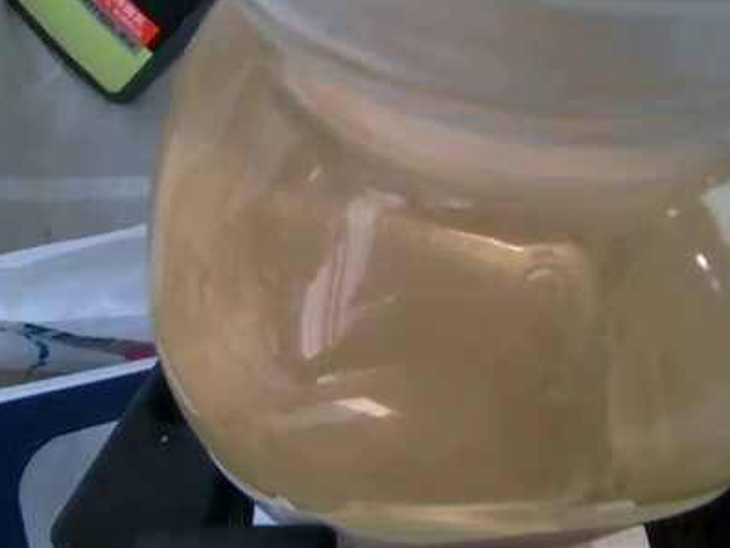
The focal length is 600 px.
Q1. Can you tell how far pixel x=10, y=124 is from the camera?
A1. About 22.2 cm

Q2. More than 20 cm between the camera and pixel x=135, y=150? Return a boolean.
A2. True

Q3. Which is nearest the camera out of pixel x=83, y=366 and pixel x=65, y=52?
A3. Pixel x=83, y=366

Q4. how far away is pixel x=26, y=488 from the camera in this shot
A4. About 13.6 cm

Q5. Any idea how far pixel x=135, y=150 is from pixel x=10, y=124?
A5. About 4.9 cm

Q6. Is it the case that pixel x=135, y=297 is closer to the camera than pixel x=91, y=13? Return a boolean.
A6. True

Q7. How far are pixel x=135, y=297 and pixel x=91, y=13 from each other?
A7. About 13.2 cm

